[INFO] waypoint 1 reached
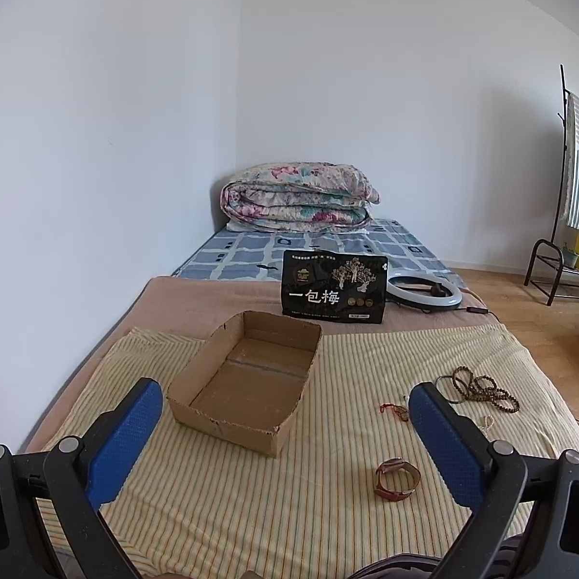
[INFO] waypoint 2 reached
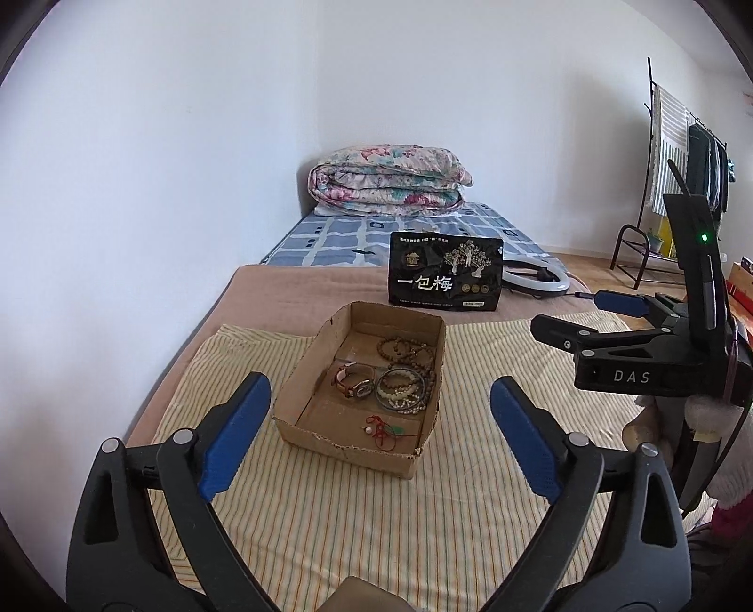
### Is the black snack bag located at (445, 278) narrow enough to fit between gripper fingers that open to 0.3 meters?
yes

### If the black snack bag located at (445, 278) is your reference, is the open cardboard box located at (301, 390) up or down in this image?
down

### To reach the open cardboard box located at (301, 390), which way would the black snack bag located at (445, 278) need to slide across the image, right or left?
left

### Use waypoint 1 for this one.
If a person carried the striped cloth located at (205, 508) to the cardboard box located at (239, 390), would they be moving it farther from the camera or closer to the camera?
farther

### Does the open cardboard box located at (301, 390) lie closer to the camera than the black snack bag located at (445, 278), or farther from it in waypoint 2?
closer

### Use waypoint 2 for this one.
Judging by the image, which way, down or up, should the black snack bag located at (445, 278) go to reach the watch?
down

